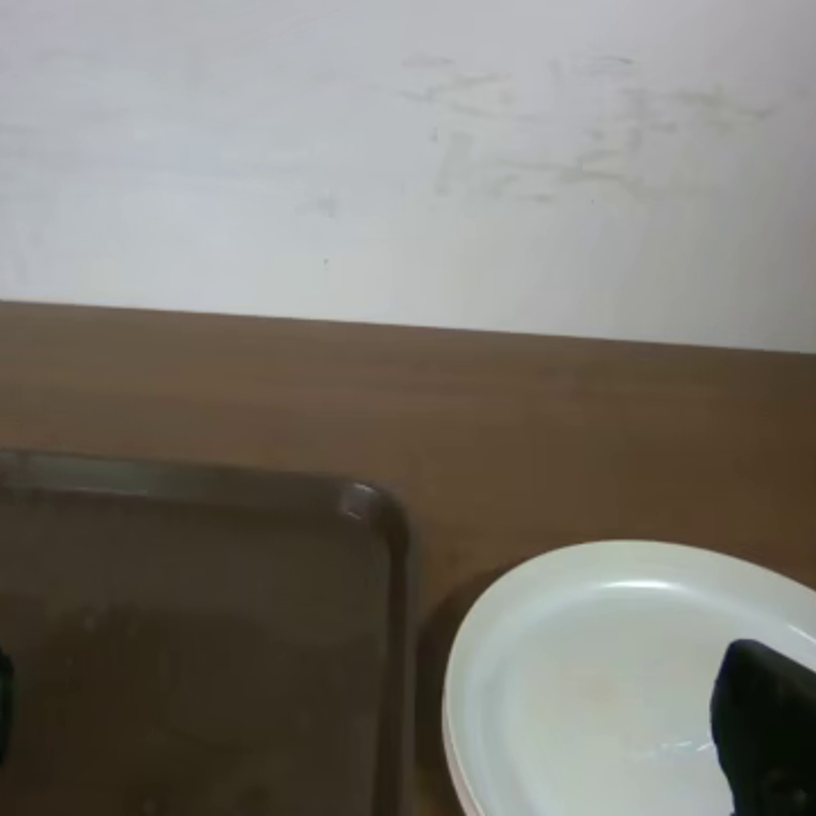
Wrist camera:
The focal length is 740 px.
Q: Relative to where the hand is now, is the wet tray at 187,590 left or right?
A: Left
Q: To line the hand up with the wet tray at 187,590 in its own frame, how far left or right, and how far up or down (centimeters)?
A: 8.2cm to the left / 15.1cm down
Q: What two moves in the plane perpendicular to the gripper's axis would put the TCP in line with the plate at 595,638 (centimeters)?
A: 10.1cm to the right / 15.1cm down
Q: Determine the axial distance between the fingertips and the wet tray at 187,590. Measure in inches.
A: 8.1in
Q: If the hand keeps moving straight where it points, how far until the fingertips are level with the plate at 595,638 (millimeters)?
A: 175mm
